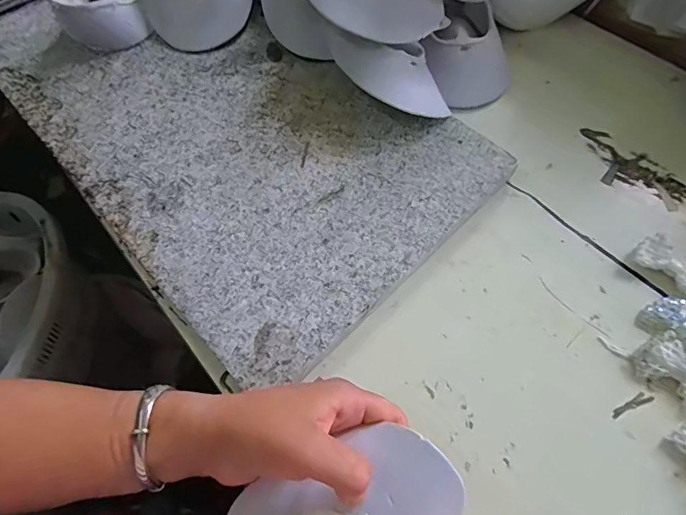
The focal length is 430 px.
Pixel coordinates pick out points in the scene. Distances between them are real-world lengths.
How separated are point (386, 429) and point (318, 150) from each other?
0.819 ft

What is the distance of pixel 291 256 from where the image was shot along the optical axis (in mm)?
363

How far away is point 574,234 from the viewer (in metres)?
0.387

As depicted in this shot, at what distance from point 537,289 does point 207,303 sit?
0.271 meters

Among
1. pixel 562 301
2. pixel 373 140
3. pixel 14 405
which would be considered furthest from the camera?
pixel 373 140

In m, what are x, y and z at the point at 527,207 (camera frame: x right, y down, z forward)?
(0.164, -0.046, 0.402)

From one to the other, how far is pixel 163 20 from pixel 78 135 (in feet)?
0.535

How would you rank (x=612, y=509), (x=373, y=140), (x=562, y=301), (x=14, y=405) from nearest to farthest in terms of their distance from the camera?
(x=14, y=405) → (x=612, y=509) → (x=562, y=301) → (x=373, y=140)

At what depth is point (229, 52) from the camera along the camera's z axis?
0.463 m

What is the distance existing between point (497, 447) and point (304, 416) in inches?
6.34

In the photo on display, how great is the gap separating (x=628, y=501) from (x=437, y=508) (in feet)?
0.484

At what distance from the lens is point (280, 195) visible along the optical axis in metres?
0.387

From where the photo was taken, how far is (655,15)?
0.434 metres

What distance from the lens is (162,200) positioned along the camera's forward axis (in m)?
0.390

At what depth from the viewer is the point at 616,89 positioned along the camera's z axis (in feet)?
1.486

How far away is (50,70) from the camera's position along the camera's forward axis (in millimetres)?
469

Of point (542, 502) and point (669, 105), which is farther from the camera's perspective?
point (669, 105)

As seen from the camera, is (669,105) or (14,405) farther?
(669,105)

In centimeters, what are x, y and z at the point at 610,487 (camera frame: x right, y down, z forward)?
(17.8, 15.3, 31.2)

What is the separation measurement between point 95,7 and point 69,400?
41.0 centimetres

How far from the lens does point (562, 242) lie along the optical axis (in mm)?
386

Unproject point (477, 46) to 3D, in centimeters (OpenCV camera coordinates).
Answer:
(13.4, -21.2, 43.8)

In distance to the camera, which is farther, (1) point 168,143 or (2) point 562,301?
(1) point 168,143
